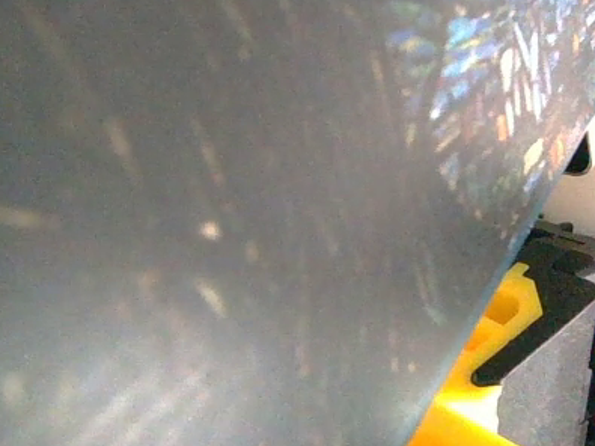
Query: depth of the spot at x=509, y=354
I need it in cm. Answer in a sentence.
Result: The spot at x=509, y=354 has a depth from the camera of 12.6 cm.
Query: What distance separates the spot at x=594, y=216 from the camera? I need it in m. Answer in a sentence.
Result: Relative to the camera, the spot at x=594, y=216 sits at a depth of 0.164 m.
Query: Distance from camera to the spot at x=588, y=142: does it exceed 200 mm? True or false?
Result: False
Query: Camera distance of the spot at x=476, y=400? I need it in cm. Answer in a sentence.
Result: Seen from the camera, the spot at x=476, y=400 lies at a depth of 12.0 cm.
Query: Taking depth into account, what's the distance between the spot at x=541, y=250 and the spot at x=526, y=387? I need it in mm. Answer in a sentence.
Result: A straight line from the spot at x=541, y=250 to the spot at x=526, y=387 would be 40 mm long.
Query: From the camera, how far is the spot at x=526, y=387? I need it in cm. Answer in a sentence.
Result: The camera sees the spot at x=526, y=387 at a depth of 12.7 cm.
